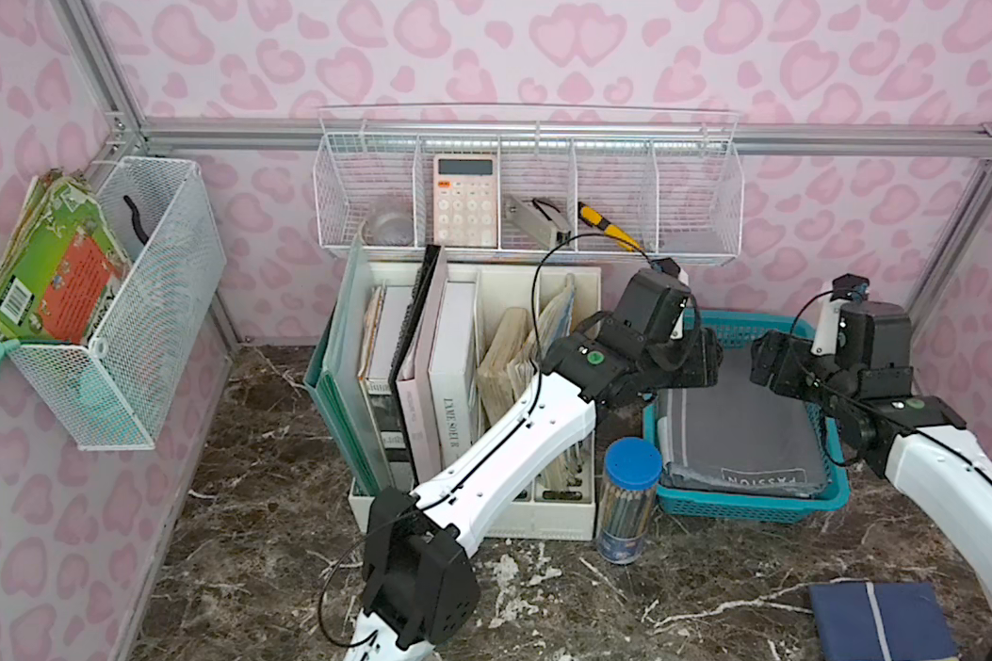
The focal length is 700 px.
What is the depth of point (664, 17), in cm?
87.8
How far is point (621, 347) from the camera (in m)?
0.695
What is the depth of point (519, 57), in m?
0.913
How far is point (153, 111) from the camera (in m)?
0.957
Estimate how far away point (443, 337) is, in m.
0.871
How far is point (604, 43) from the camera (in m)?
0.900
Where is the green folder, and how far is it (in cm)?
(342, 381), 77.6 cm
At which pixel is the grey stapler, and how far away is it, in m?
(538, 218), 1.009 m
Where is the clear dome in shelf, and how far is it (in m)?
(395, 229), 0.999 m
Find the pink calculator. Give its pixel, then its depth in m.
(464, 185), 0.965 m
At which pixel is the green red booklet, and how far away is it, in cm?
(61, 263), 74.5 cm
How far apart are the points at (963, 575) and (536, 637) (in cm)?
58.0
